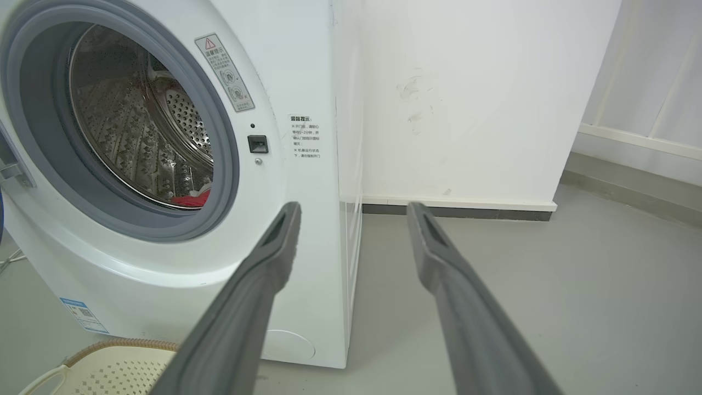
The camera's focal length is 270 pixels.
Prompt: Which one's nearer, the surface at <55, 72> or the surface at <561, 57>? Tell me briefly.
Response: The surface at <55, 72>, I think.

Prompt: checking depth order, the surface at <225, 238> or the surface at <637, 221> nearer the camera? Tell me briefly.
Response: the surface at <225, 238>

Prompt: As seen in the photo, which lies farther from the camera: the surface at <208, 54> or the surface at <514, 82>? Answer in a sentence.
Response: I think the surface at <514, 82>.

